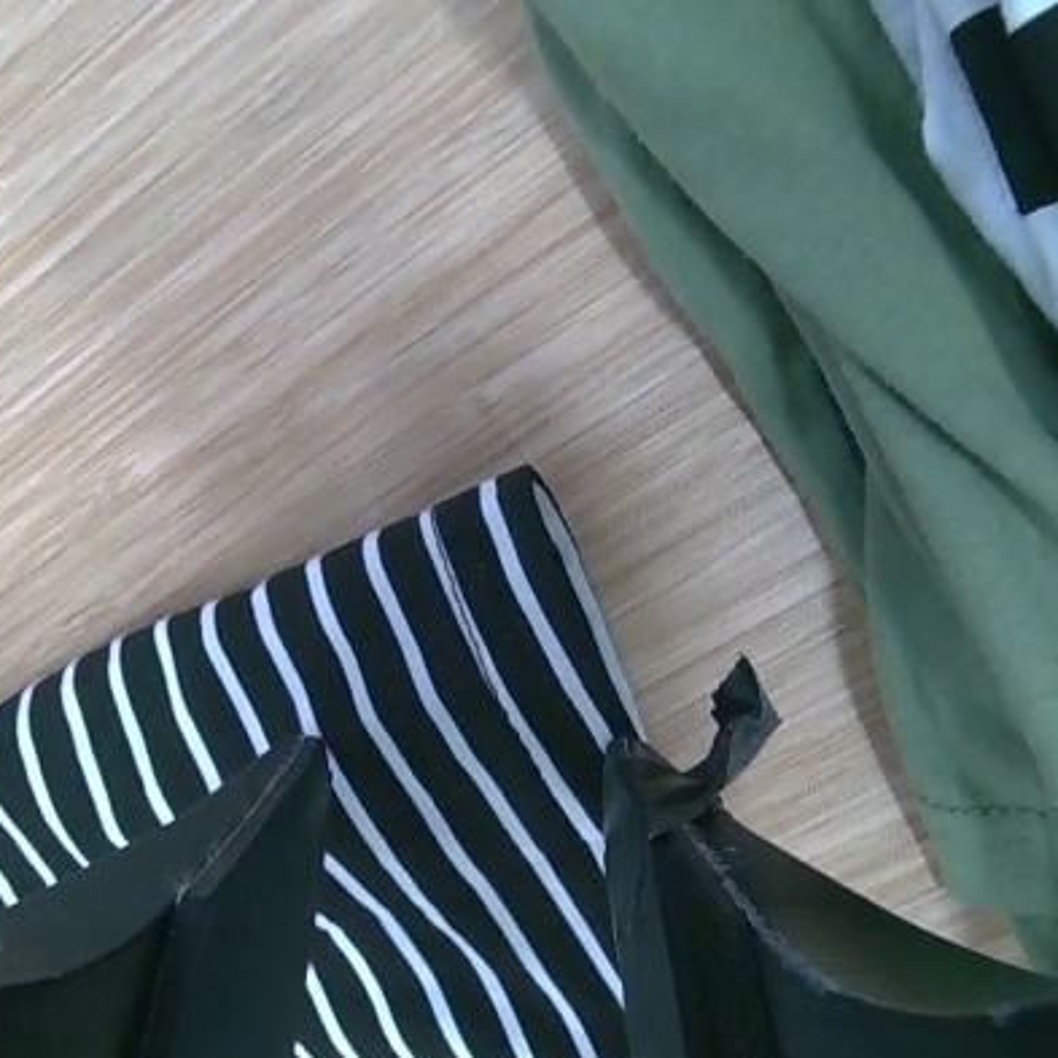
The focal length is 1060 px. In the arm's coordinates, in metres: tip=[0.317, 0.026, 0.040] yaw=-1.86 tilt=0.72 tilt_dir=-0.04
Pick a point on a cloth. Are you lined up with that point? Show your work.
Cloth: pixel (749, 133)
Spot straight below the gripper: (490, 735)
Error right in the picture ~ 0.036 m
Error up in the picture ~ 0.080 m
Picture right, in the arm's axes = (cos(yaw), sin(yaw)) = (cos(-1.86), sin(-1.86)) = (-0.285, -0.958)
Picture up, in the arm's axes = (-sin(yaw), cos(yaw)) = (0.958, -0.285)
Move = error right * picture right + error up * picture up = 0.036 * (-0.285, -0.958) + 0.080 * (0.958, -0.285) = (0.066, -0.057) m
Target = tip + move = (0.317, 0.026) + (0.066, -0.057) = (0.383, -0.031) m
Distance to move = sqrt(0.066**2 + (-0.057)**2) = 0.087 m
Lined up (within 0.02 m)? 0.087 >= 0.02, so no
